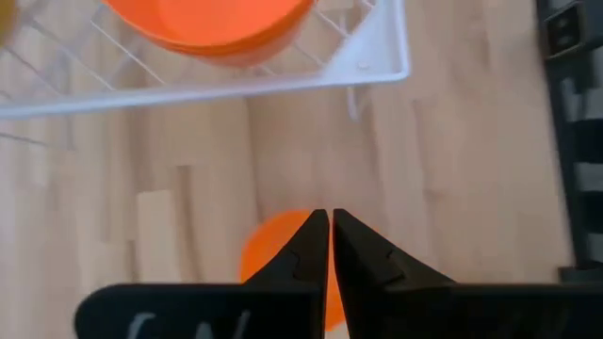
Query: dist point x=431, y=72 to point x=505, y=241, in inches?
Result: around 7.9 inches
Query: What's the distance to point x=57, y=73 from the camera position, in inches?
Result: around 13.5 inches
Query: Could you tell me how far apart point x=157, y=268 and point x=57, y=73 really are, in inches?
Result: around 9.8 inches
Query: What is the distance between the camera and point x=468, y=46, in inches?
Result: around 13.3 inches
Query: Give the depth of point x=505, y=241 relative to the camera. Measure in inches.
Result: around 12.7 inches
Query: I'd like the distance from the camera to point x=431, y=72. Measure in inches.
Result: around 13.2 inches
